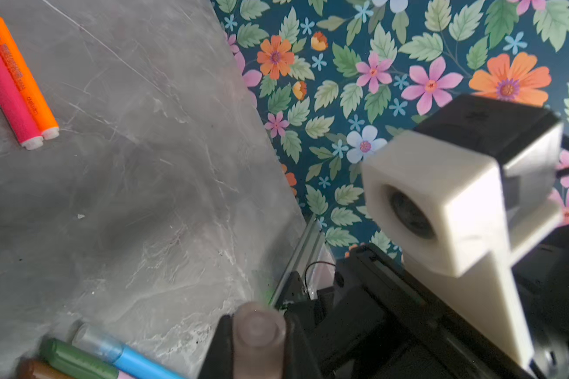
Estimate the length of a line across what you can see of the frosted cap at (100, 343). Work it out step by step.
Actual size ≈ 3.8 cm
Edges: (76, 332), (121, 353)
Size in pixels = √((121 - 76)² + (353 - 332)²) = 50 px
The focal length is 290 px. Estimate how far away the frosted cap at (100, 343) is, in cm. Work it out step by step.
Depth = focal length × actual size / size in pixels = 290 × 3.8 / 50 = 22.0 cm
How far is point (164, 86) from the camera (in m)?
0.408
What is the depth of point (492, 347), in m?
0.105
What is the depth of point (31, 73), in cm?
26.1
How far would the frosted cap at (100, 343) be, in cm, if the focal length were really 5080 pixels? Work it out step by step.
Depth = focal length × actual size / size in pixels = 5080 × 3.8 / 50 = 386.1 cm
